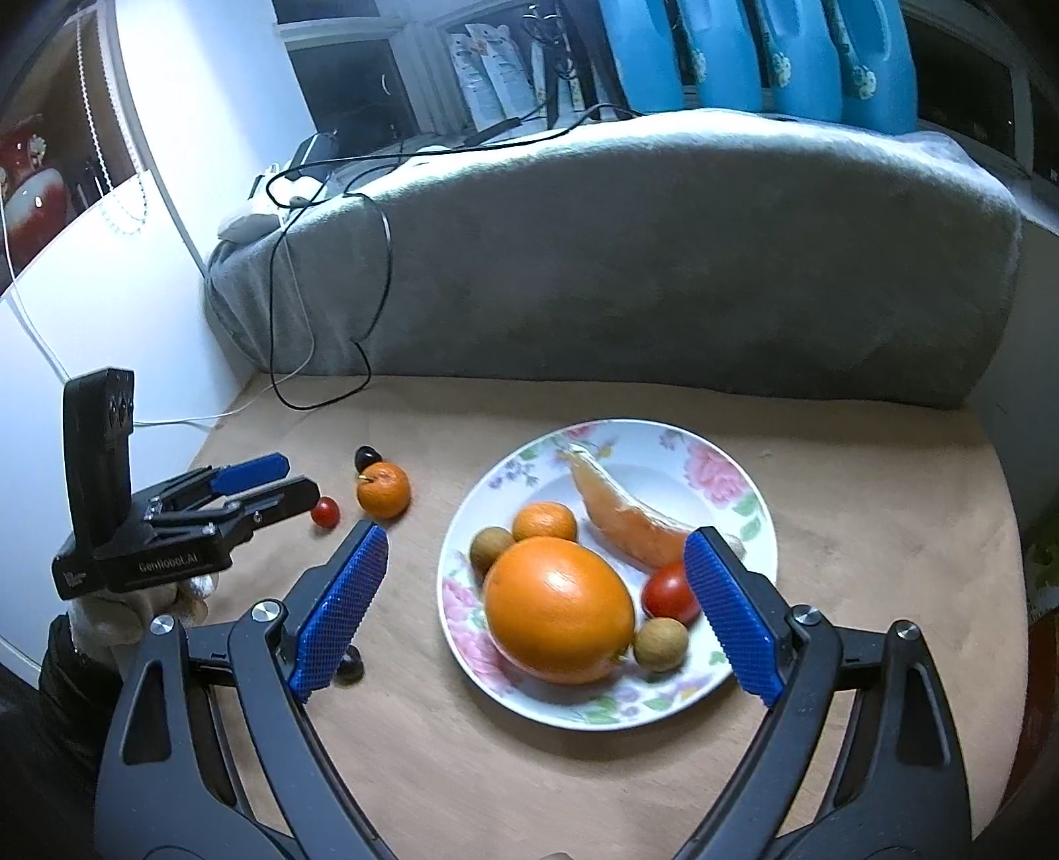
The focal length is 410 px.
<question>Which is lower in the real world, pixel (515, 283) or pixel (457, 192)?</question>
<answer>Pixel (515, 283)</answer>
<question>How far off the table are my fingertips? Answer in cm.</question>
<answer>Roughly 10.4 centimetres</answer>
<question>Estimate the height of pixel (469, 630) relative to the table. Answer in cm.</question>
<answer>Roughly 2.0 centimetres</answer>
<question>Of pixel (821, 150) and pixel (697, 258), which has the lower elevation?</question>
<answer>Pixel (697, 258)</answer>
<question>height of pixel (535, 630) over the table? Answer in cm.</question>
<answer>Roughly 5.9 centimetres</answer>
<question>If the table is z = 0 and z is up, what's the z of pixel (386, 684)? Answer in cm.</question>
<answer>Roughly 0.0 centimetres</answer>
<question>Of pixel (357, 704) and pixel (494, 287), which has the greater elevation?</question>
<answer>Pixel (494, 287)</answer>
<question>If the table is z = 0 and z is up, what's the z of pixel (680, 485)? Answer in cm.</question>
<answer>Roughly 1.5 centimetres</answer>
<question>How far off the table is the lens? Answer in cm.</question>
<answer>Roughly 21.7 centimetres</answer>
